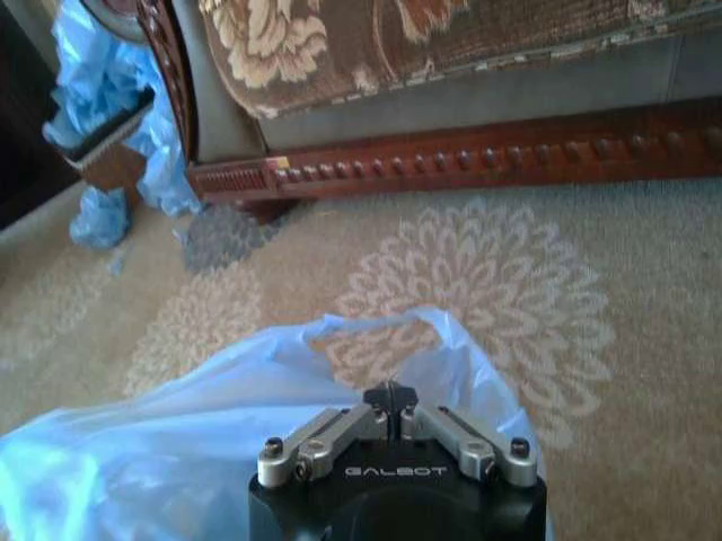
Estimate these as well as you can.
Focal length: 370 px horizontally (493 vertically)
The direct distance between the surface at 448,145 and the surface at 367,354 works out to 29.3 cm.
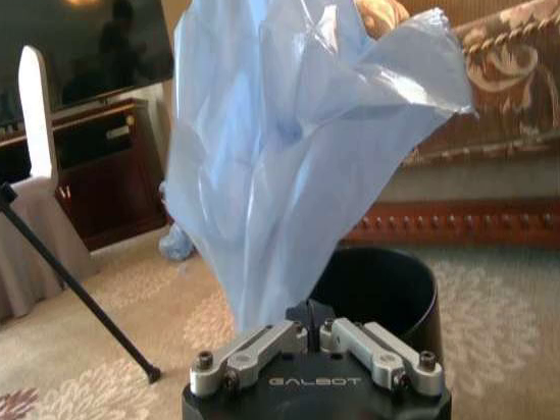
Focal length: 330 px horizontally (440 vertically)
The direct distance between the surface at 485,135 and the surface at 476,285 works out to 30.2 cm.
